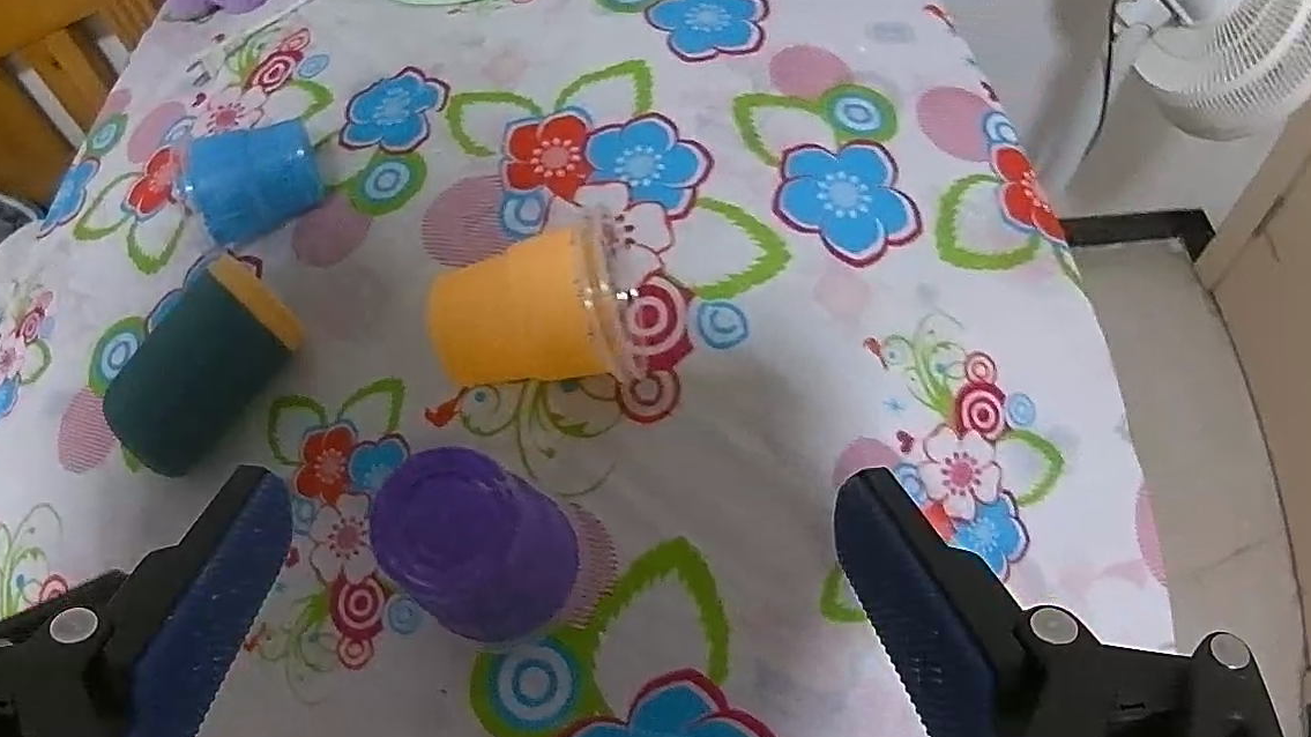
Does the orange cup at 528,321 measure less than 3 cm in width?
no
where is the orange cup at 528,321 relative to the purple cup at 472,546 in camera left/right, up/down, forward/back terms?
1.5 cm to the right, 6.7 cm up, 7.3 cm forward
